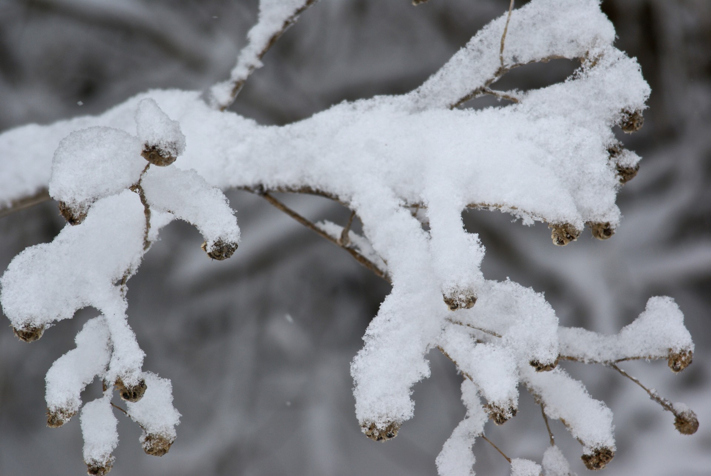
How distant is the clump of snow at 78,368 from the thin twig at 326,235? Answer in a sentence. I get 5.4 cm.
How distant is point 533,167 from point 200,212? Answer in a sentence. I get 5.3 cm.
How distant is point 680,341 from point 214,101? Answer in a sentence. I get 10.7 cm.
